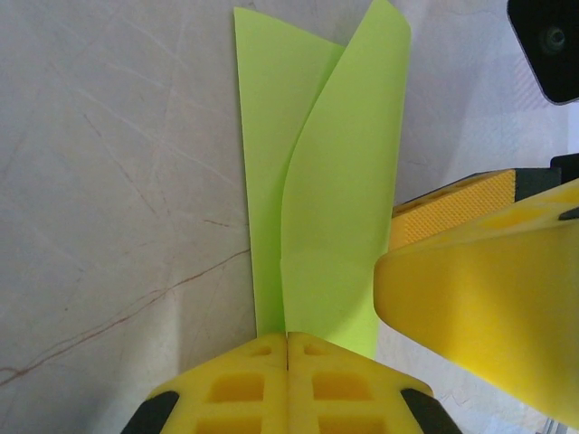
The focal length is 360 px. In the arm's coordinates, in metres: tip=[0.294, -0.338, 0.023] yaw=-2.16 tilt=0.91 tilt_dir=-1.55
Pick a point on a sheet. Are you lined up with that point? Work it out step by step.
Sheet: at (335, 208)
Going straight down, the gripper lands at: (287, 352)
Gap right in the picture ≈ 0.019 m
Gap up in the picture ≈ 0.038 m
Picture right, in the arm's axes = (cos(yaw), sin(yaw)) = (cos(-2.16), sin(-2.16)) = (-0.556, -0.831)
Picture up, in the arm's axes = (-sin(yaw), cos(yaw)) = (0.831, -0.556)
Move = gap right * picture right + gap up * picture up = 0.019 * (-0.556, -0.831) + 0.038 * (0.831, -0.556) = (0.021, -0.037) m
Goal = tip + move = (0.294, -0.338) + (0.021, -0.037) = (0.315, -0.375) m
Distance to move = sqrt(0.021^2 + (-0.037)^2) = 0.043 m
Lined up (within 0.02 m)? 0.043 >= 0.02, so no
